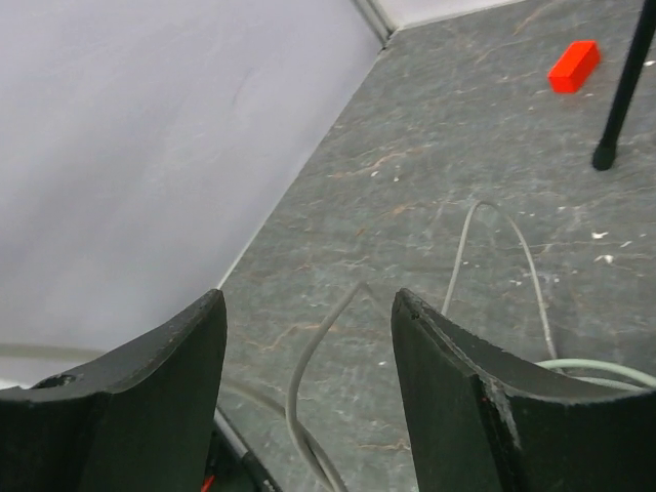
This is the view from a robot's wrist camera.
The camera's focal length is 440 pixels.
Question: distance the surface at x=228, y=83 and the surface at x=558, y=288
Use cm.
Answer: 60.9 cm

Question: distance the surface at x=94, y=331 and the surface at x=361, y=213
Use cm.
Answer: 48.4 cm

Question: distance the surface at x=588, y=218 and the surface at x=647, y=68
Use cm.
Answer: 18.1 cm

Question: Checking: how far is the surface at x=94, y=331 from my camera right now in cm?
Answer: 71.8 cm

